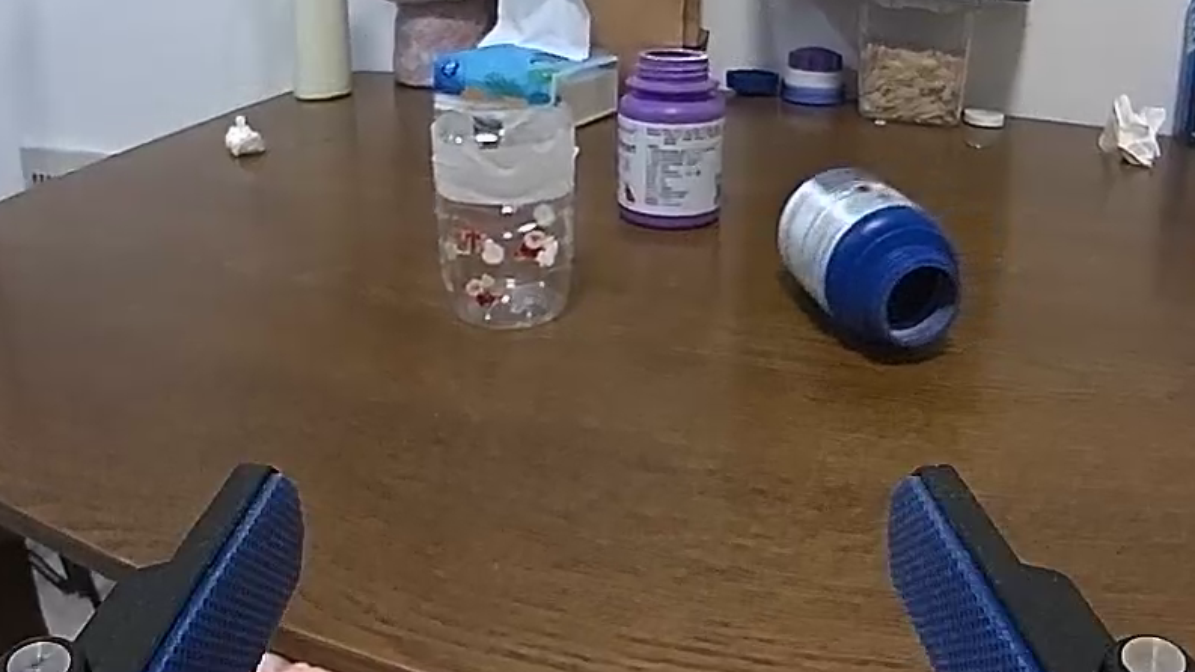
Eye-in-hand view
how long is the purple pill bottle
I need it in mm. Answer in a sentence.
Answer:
Measured along its longest side, the purple pill bottle is about 105 mm.
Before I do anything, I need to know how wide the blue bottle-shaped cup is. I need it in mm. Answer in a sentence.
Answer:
To fit around the blue bottle-shaped cup, the fingers should spread 66 mm.
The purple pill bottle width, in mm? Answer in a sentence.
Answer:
The estimated width of the purple pill bottle is 61 mm.
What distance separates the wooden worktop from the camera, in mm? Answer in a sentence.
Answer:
The distance between the camera and the wooden worktop comes out to 281 mm.
